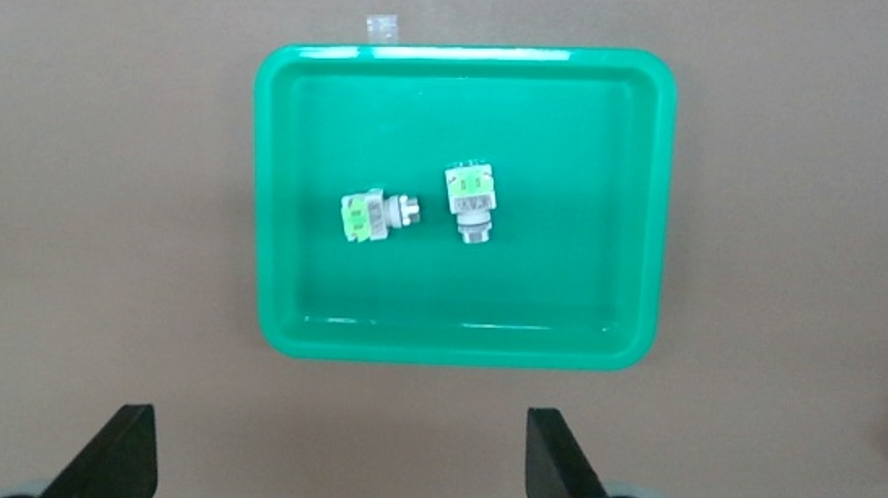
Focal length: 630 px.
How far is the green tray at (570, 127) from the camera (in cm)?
50.4
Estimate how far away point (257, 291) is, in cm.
52.6
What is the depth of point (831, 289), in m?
0.529
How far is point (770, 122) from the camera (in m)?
0.507
